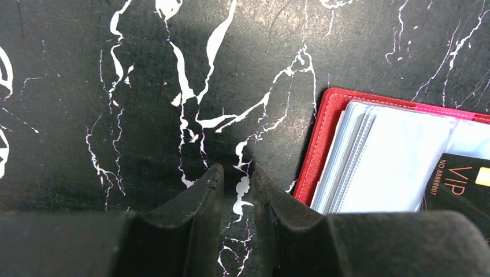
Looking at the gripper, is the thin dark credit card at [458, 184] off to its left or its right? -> right
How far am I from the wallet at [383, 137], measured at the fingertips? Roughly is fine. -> around 0.09 meters
